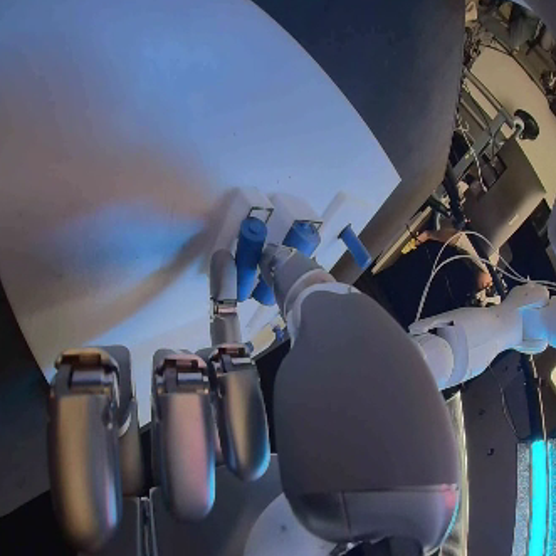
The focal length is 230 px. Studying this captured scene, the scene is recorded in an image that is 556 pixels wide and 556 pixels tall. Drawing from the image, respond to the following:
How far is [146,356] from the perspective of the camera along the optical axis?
16.1 cm

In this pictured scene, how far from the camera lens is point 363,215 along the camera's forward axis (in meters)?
0.29

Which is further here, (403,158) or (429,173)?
(429,173)

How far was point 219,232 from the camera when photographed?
0.13 metres

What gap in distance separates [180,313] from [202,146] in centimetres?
10.5

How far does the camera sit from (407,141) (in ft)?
0.77

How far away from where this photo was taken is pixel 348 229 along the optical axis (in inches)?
10.06

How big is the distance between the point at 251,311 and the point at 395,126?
0.22 m

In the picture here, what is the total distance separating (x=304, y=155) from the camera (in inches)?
5.40

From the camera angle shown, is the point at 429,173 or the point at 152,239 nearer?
the point at 152,239

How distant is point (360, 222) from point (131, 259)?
10.97 inches

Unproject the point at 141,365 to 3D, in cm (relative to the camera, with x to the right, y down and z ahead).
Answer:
(-11.5, 5.6, 16.2)

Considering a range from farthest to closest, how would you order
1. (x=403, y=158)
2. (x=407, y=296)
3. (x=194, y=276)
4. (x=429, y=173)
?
1. (x=407, y=296)
2. (x=429, y=173)
3. (x=403, y=158)
4. (x=194, y=276)

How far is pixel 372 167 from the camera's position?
21.3cm

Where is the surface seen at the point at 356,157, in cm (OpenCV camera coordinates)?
(6.7, -8.4, 18.0)

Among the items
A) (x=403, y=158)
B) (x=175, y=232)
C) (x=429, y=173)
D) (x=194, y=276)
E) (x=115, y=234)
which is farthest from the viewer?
(x=429, y=173)

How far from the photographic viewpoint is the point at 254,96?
8.9 cm

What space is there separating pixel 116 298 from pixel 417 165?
0.41m

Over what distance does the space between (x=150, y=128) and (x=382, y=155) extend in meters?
0.21

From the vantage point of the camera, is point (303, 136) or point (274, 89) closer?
point (274, 89)

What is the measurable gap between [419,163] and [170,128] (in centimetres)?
38.3

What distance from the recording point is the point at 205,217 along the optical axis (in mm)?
118

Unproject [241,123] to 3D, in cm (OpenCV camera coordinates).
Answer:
(-1.6, -5.6, 9.4)
